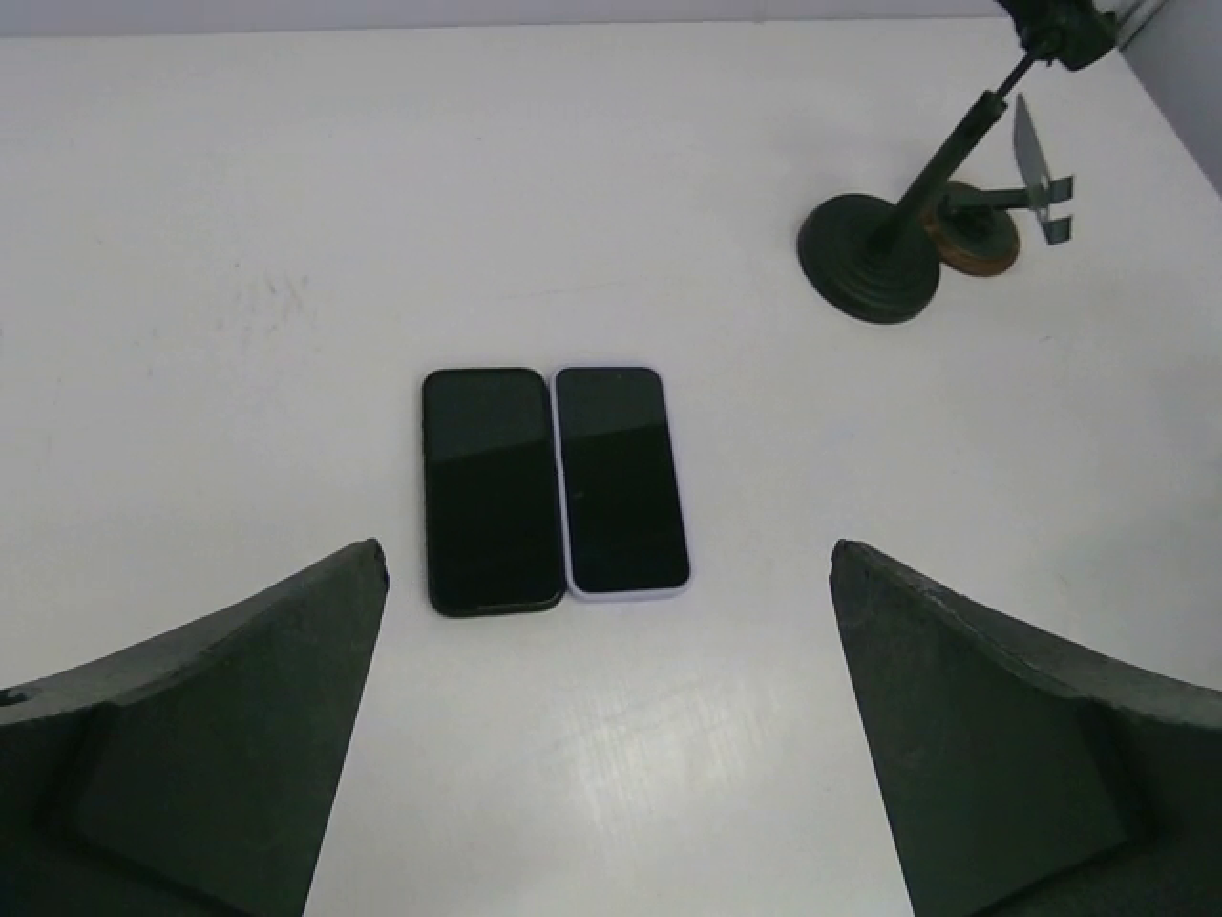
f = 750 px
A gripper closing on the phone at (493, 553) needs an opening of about 7.4 centimeters.
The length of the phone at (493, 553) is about 15.0 centimeters.
